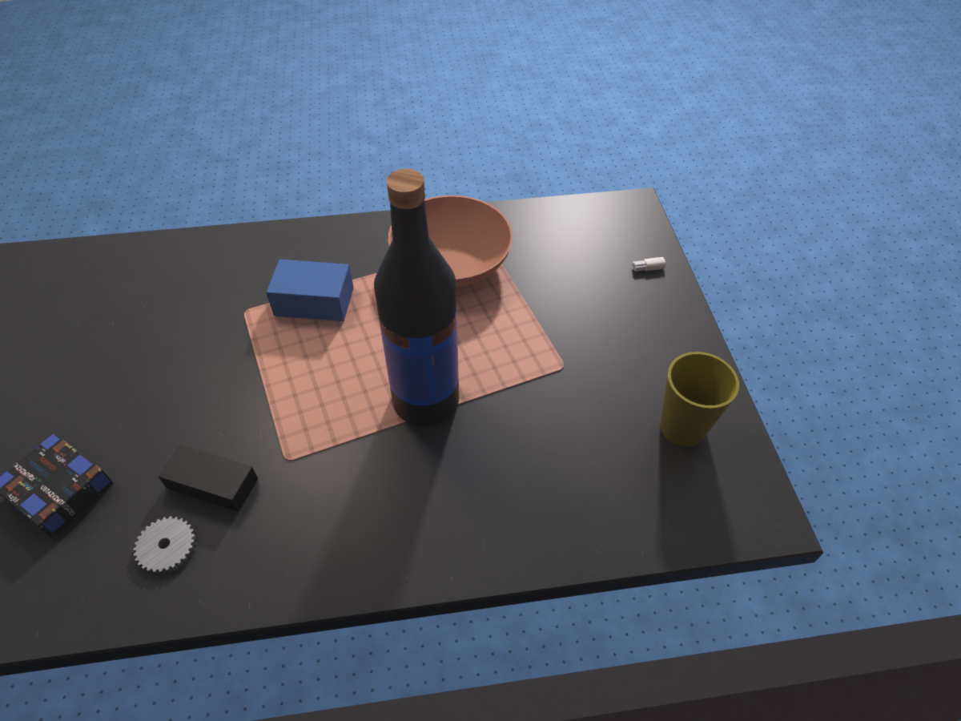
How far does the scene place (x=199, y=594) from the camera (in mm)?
657

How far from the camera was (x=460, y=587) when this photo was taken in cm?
66.3

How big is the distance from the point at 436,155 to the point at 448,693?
1.920 metres

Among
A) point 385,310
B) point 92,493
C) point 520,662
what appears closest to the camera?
point 385,310

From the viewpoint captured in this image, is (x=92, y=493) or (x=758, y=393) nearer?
(x=92, y=493)

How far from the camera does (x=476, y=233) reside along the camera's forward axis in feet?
3.119

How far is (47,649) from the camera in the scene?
62.6cm

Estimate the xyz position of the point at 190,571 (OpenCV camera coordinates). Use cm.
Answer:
(-27.8, 20.2, 67.1)

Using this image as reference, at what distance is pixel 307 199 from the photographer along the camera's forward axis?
195.9cm

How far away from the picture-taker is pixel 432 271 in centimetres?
61.7

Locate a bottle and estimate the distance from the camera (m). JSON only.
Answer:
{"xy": [417, 310], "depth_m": 0.626}

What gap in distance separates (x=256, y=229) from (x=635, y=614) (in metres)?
0.909

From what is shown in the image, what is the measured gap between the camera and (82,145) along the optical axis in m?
2.109

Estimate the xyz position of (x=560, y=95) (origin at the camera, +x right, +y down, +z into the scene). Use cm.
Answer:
(26.1, -86.7, 229.6)

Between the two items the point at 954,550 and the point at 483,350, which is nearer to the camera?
the point at 483,350

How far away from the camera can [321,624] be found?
0.648m

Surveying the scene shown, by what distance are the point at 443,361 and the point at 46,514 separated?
0.408m

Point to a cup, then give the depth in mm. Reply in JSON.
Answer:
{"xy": [697, 387], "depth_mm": 758}

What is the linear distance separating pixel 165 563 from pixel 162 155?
1.747 m
